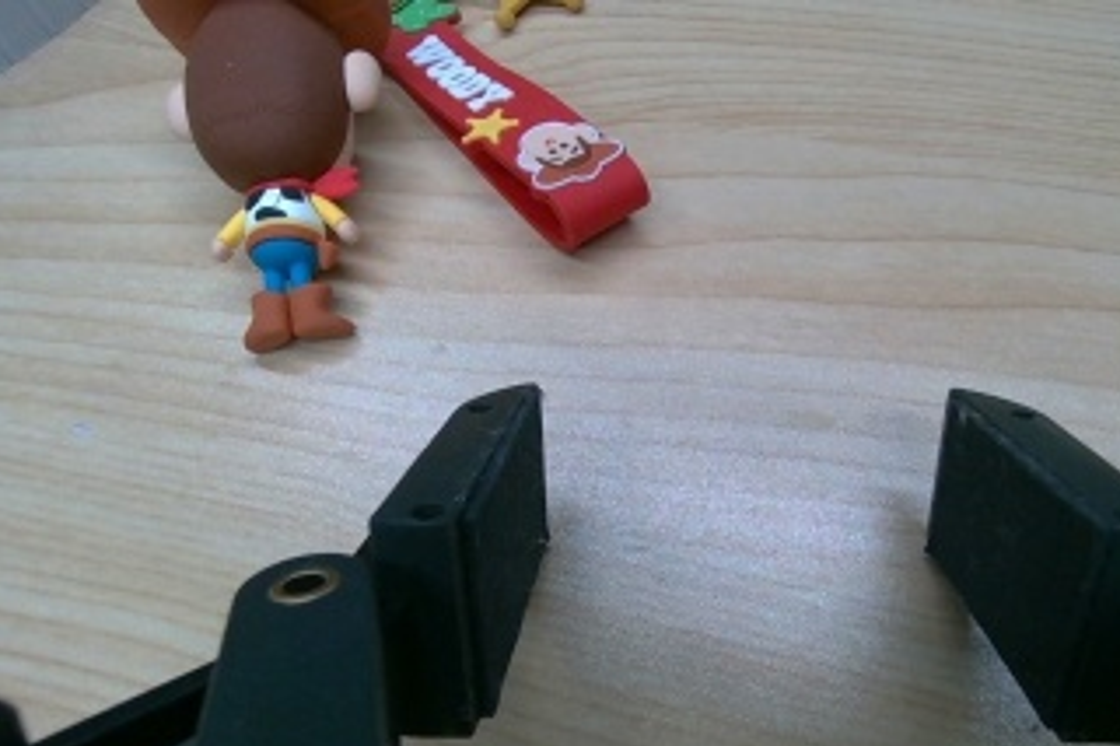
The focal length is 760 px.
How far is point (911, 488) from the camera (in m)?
0.113
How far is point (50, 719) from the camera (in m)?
0.096
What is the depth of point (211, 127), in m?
0.120
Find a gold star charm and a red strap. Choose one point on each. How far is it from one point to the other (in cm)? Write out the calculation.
Gold star charm: at (484, 127), depth ≈ 13.4 cm
Red strap: at (561, 169), depth ≈ 12.5 cm
Gap across the image ≈ 1.8 cm
Depth gap = 13.4 - 12.5 = 0.9 cm
Straight-line distance = √(gap across the image² + depth gap²) = √(1.8² + 0.9²) = 2.0 cm
